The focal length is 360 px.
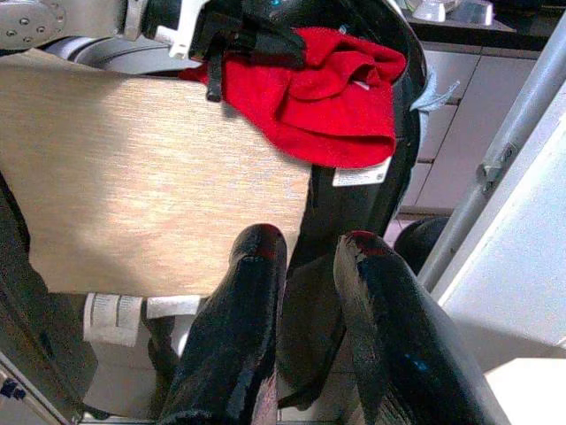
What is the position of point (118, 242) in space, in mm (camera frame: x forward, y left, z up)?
(412, 188, -39)

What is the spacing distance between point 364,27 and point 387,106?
184mm

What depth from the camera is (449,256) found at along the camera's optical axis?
1.372 ft

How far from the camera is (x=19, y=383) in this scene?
23.25 inches

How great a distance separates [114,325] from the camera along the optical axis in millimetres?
472

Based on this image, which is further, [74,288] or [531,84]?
[74,288]

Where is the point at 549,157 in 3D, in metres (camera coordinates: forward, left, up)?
(0.307, -0.234, 0.045)

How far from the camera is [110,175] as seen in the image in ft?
1.19

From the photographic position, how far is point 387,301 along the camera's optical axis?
6.7 centimetres

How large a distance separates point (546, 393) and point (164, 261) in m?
0.38

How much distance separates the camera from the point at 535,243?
0.32 meters

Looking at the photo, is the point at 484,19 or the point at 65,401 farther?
the point at 484,19

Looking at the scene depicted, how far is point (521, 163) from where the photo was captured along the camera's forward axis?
32.2 centimetres

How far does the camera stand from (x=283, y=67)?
311 mm

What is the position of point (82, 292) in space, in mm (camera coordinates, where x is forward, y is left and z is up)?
(458, 256, -109)

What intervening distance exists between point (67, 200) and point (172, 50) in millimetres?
219

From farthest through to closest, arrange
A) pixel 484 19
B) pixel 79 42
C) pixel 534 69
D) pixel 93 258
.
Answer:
pixel 484 19, pixel 79 42, pixel 93 258, pixel 534 69

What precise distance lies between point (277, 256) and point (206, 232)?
0.34 meters

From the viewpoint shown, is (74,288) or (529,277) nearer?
(529,277)

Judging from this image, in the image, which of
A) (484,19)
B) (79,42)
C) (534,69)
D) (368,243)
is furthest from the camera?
(484,19)

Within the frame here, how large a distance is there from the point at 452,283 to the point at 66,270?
0.46 metres

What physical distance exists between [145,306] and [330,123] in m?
0.34

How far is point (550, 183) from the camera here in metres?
0.31
